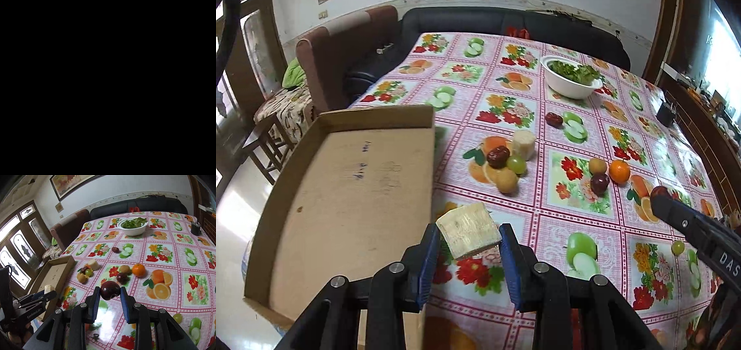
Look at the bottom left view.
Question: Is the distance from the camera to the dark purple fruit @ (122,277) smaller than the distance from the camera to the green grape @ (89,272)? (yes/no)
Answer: yes

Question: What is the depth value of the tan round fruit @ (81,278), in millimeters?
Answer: The depth is 263 mm.

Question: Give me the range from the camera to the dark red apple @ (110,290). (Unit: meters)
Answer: Approximately 0.105 m.

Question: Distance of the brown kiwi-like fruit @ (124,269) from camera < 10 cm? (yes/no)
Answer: no

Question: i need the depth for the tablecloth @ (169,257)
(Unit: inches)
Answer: Approximately 8.8 in.

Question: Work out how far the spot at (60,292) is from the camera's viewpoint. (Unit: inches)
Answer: Roughly 10.3 in.

